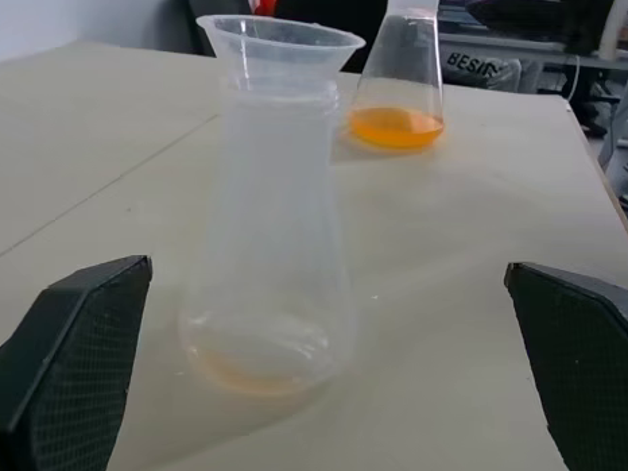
Question: Depth of the spot at pixel x=511, y=281 from the viewer?
A. 0.103 metres B. 0.059 metres
Answer: A. 0.103 metres

Question: Is the distance from the camera to the spot at pixel x=609, y=265 greater than the distance to the spot at pixel x=143, y=284?
A. Yes B. No
Answer: A. Yes

Question: Please tell me the depth of the spot at pixel x=47, y=238 as seen from the camera.
A. 0.343 metres B. 0.172 metres
Answer: A. 0.343 metres

Question: Camera-to-spot at pixel x=619, y=215 range?
A. 0.448 metres B. 0.893 metres C. 0.225 metres D. 0.113 metres
Answer: A. 0.448 metres

Question: Estimate how far from the lens the spot at pixel x=596, y=285 is.
A. 0.081 metres B. 0.049 metres
Answer: A. 0.081 metres

